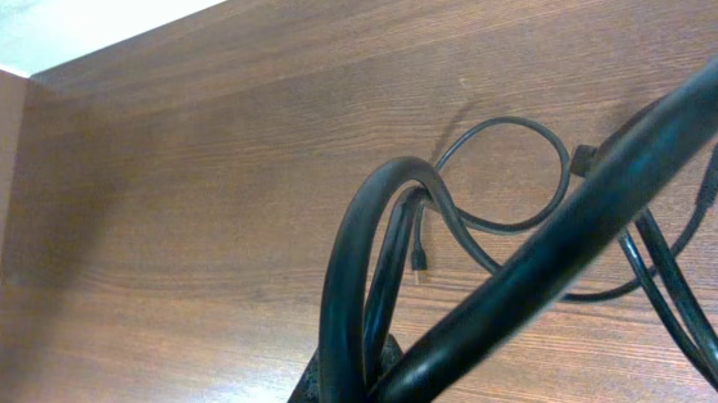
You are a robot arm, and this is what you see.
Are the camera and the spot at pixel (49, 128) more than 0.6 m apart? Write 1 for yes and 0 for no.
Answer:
1
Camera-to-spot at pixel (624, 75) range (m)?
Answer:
0.346 m.
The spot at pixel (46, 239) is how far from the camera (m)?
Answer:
0.746 m.
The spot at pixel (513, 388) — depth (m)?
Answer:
0.350 m.
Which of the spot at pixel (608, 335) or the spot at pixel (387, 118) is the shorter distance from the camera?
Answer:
The spot at pixel (608, 335).
